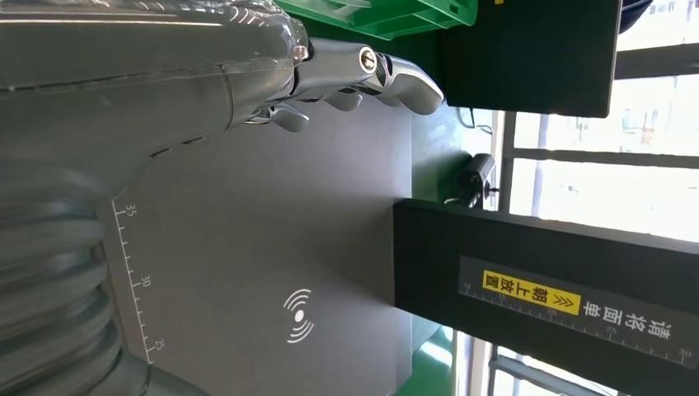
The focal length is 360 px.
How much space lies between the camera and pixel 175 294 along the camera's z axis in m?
0.217

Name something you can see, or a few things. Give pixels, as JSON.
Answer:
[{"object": "plate", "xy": [248, 247]}]
